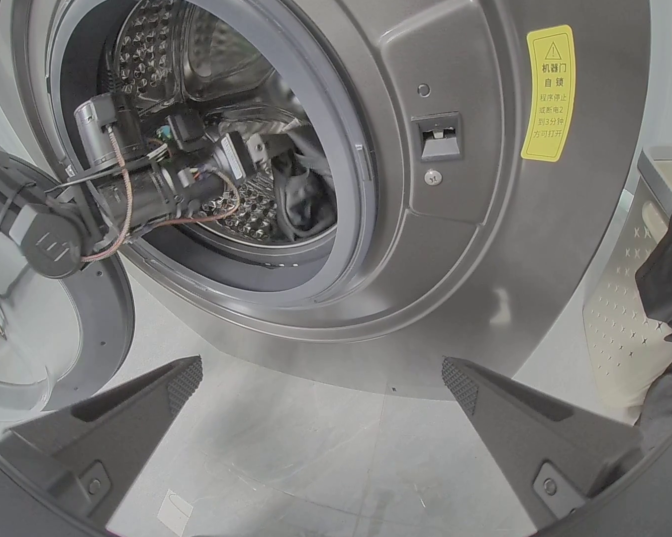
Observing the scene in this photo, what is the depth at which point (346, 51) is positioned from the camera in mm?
84

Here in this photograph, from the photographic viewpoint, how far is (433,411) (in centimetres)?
43.4

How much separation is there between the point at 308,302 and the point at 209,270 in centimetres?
14.8

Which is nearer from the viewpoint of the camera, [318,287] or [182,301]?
[318,287]

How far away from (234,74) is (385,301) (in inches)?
17.31

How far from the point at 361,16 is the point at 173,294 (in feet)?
1.387

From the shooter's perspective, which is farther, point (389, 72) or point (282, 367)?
point (282, 367)

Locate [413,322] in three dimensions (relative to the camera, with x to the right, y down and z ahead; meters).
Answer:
(0.070, 0.049, 0.230)

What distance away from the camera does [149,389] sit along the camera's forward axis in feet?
0.216

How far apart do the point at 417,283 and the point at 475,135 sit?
0.378ft

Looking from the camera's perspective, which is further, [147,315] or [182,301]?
[147,315]

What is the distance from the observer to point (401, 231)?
156 mm

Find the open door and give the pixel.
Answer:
[18,316]

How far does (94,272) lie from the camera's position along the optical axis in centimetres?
26.4

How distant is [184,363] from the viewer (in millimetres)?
88

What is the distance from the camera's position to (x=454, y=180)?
11.8cm

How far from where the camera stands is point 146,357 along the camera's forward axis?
680mm

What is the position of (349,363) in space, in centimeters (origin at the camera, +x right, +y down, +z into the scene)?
(2.1, 13.9, 37.1)
